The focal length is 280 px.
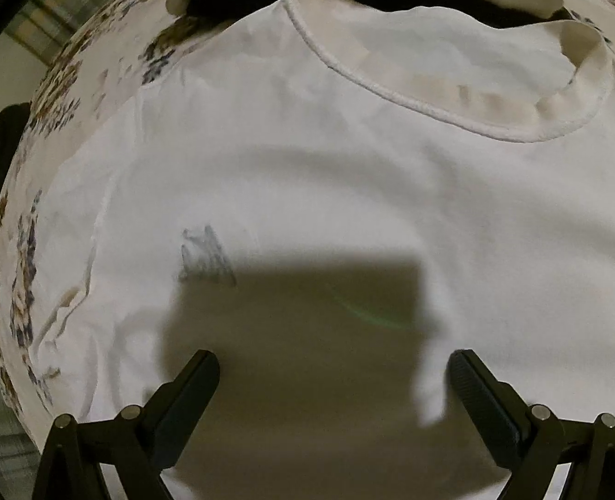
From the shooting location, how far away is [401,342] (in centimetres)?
9.3

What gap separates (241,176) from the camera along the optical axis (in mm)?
126

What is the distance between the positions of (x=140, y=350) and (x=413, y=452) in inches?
5.45

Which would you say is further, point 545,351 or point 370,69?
point 370,69

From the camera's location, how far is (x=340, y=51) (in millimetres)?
127

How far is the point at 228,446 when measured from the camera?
0.103m

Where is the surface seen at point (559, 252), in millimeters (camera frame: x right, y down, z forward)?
(92, -1, 74)

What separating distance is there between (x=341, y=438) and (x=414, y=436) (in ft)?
0.091

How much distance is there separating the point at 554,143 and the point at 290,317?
5.40 inches

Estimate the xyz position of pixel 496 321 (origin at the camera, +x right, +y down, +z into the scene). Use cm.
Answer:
(6.5, 2.4, 8.0)

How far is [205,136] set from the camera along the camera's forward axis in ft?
0.464

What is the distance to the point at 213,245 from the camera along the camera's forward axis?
0.124m

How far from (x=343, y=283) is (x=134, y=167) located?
6.12 inches

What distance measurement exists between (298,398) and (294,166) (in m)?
0.094

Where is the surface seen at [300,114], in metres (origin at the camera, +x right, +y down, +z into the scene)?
(-0.004, -0.064, 0.124)

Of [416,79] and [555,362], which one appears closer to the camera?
[555,362]

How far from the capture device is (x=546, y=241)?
7.7cm

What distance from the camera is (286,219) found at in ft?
0.373

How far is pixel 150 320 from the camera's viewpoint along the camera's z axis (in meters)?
0.127

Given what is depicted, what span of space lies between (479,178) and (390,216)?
3.8cm
